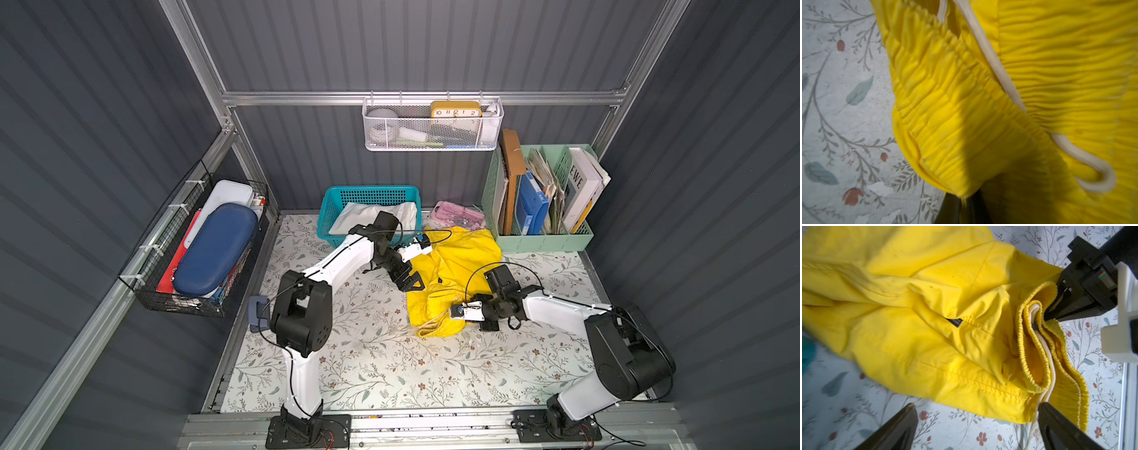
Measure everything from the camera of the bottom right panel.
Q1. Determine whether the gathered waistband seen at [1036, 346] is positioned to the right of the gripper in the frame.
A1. Yes.

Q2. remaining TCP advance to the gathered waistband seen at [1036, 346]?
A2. In the gripper's forward direction, the gap from the tips to the gathered waistband seen at [1036, 346] measures 8.2 cm.

